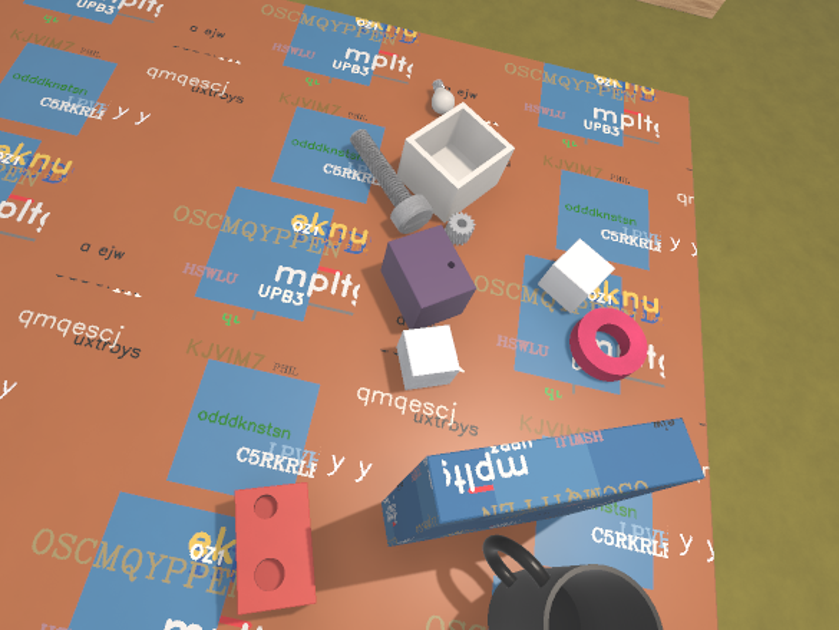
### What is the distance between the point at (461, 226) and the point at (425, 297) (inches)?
Roughly 4.7 inches

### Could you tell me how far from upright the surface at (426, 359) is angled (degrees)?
Roughly 90°

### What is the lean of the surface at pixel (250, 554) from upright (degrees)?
Roughly 90°

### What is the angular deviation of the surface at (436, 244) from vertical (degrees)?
Roughly 90°

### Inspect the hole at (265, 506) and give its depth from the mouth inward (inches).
Roughly 0.4 inches

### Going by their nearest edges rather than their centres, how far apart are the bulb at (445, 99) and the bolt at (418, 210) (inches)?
Roughly 3.4 inches

